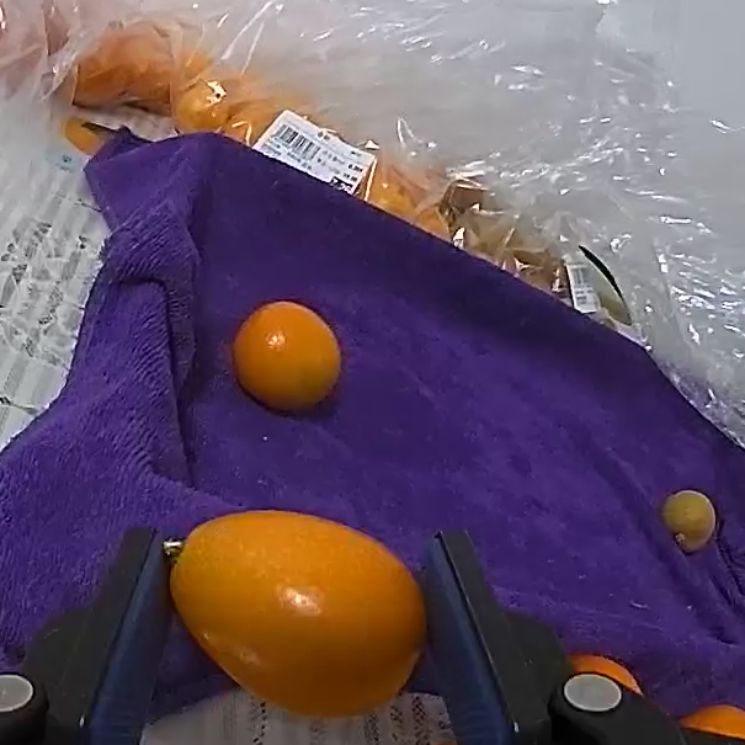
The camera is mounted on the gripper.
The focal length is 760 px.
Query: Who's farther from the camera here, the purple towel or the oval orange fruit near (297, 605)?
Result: The purple towel
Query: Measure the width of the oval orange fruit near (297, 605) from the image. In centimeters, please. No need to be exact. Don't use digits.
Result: Four centimetres
